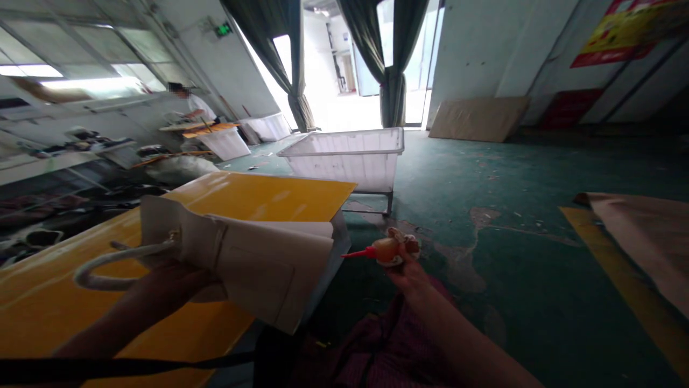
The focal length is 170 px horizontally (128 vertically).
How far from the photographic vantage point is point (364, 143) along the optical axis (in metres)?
1.271

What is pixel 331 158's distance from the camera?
0.940 metres

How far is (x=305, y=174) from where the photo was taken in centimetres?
107.3

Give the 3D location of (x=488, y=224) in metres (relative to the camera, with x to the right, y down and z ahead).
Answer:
(0.975, 0.260, 1.194)

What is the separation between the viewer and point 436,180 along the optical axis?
68.69 inches

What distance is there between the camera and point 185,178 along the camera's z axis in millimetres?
2533

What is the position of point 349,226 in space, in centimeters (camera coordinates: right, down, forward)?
(1.4, 30.8, 130.1)

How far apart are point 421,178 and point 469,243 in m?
0.973

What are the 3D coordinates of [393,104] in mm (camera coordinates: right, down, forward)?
(789, -2093, 2961)

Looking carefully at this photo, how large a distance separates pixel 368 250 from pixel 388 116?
3.517 meters

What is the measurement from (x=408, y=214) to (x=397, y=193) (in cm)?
37.1

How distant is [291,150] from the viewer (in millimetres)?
1139

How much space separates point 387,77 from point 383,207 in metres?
2.985

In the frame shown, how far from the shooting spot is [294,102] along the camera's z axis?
11.569 feet

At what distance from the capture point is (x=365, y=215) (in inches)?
54.75

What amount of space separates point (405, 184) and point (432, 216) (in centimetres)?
58.3

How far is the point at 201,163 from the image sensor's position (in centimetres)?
268.0
